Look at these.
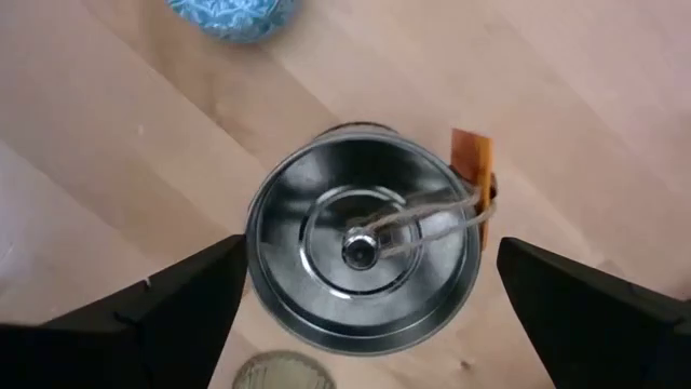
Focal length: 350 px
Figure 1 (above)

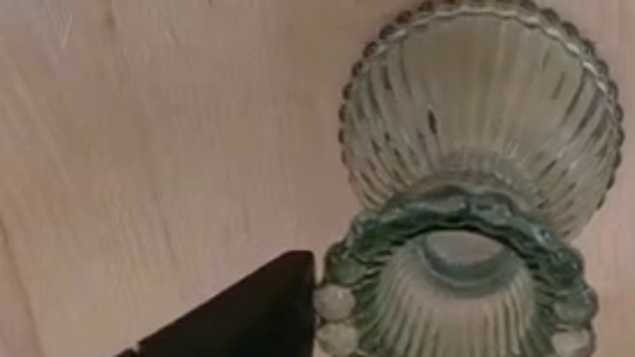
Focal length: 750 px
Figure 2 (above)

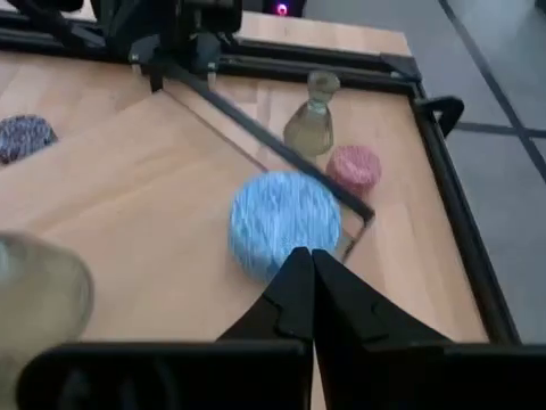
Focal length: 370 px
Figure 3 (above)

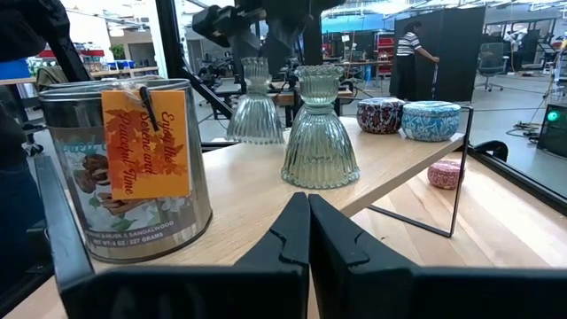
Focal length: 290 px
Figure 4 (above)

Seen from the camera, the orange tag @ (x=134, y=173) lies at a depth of thirteen centimetres.
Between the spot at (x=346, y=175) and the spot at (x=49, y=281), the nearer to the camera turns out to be the spot at (x=346, y=175).
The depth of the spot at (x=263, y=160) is thirty centimetres.
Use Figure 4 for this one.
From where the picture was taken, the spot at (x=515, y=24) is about four hundred ten centimetres away.
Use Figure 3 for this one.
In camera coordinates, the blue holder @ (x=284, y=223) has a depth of twenty centimetres.
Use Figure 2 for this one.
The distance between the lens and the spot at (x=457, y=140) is fourteen centimetres.
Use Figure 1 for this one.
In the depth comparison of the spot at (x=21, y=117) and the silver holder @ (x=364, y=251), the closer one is the silver holder @ (x=364, y=251).
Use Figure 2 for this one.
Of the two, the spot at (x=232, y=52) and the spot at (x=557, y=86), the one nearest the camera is the spot at (x=557, y=86).
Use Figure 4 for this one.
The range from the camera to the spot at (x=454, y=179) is fifty-two centimetres.
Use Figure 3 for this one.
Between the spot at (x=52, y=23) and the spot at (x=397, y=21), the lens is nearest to the spot at (x=52, y=23).
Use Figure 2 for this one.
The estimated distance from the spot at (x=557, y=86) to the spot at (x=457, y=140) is three centimetres.
